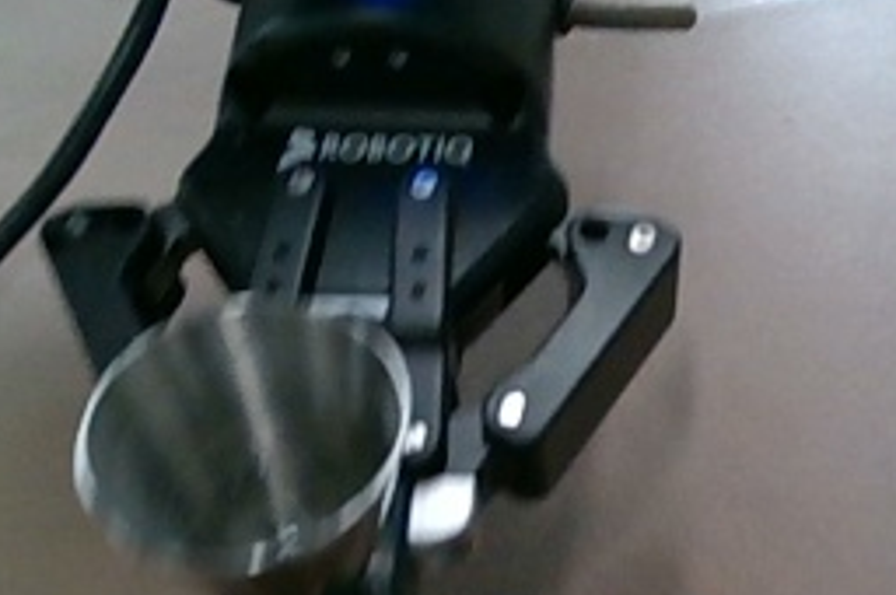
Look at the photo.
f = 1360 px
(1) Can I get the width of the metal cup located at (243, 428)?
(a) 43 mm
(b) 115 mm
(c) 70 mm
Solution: a
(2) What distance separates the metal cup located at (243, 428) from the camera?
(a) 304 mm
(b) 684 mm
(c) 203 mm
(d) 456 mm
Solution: c
